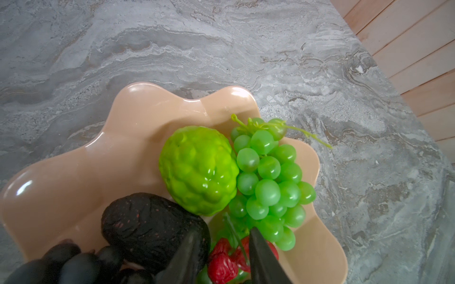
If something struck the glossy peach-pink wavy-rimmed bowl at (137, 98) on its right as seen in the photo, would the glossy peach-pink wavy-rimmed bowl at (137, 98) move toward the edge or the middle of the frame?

the edge

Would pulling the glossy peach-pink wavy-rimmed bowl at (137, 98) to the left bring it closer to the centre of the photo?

no

